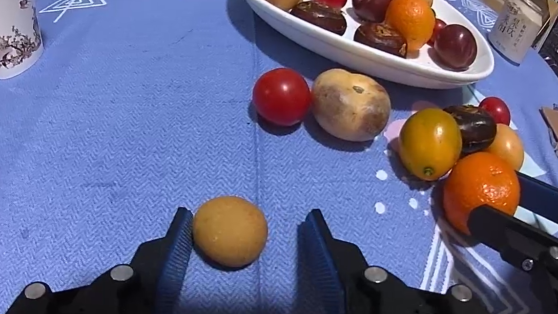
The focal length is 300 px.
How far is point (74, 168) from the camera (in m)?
0.136
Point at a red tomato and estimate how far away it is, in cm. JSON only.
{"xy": [281, 91], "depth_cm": 14.7}
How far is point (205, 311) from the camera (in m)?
0.102
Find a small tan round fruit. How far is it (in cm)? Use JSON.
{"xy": [352, 107], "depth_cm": 14.1}
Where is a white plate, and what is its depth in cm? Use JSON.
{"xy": [414, 72], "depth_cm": 15.7}
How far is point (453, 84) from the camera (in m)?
0.168
